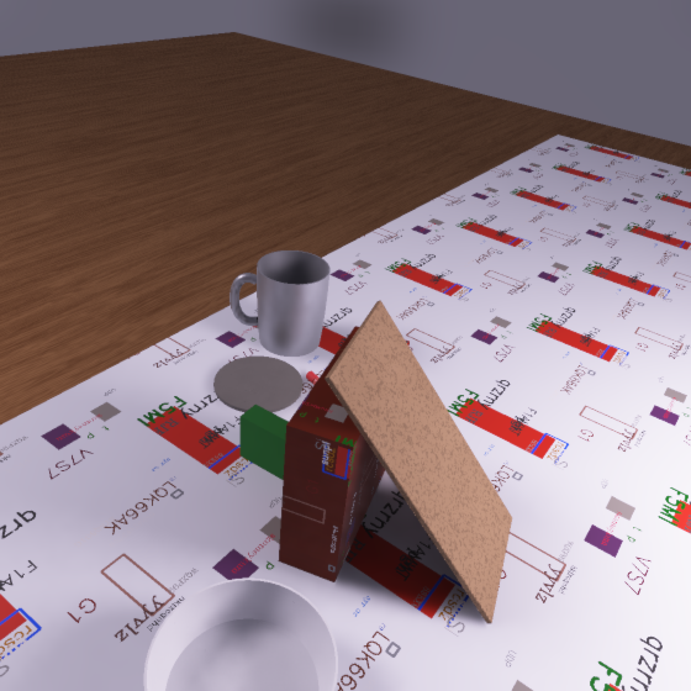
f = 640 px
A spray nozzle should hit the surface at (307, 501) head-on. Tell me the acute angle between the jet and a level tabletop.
0°

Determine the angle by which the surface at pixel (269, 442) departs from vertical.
0°

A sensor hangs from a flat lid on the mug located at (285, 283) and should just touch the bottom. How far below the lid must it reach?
8.8 centimetres

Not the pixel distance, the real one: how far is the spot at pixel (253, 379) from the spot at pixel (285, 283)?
10.0 centimetres

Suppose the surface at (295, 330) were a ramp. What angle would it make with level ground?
87°

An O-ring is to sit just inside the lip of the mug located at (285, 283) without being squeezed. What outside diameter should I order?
7.1 centimetres

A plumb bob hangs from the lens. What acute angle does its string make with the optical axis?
56°

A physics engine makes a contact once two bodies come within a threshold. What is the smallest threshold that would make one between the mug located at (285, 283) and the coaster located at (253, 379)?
1.1 centimetres

